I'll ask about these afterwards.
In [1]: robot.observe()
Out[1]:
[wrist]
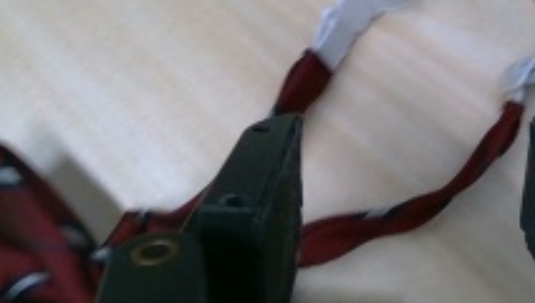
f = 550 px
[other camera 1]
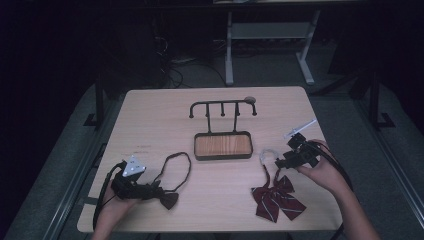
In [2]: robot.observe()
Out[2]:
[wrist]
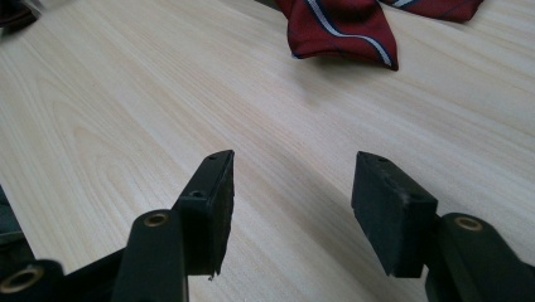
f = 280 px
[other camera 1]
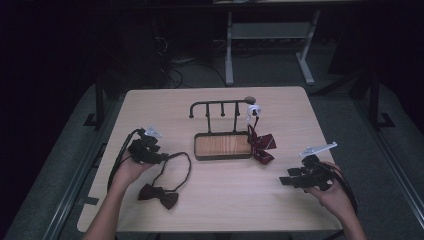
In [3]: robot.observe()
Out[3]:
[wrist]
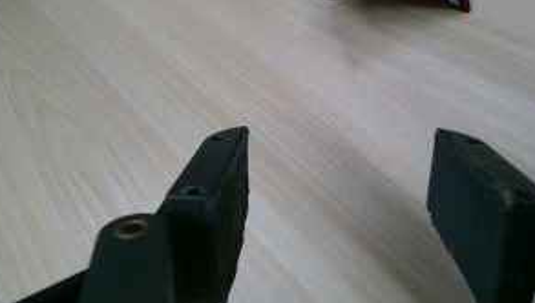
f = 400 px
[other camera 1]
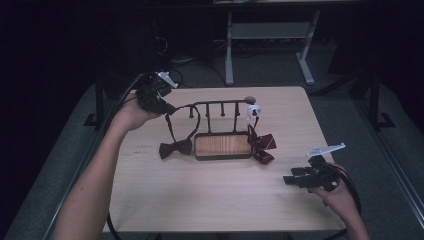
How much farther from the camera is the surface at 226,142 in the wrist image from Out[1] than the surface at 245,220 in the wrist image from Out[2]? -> 0.024 meters.
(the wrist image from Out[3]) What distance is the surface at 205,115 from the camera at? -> Around 0.185 meters.
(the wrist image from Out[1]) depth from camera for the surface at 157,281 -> Around 0.066 meters.
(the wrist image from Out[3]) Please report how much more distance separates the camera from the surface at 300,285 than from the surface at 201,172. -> Around 0.062 meters.
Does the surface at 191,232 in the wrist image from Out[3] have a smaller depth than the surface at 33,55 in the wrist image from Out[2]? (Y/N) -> Y.
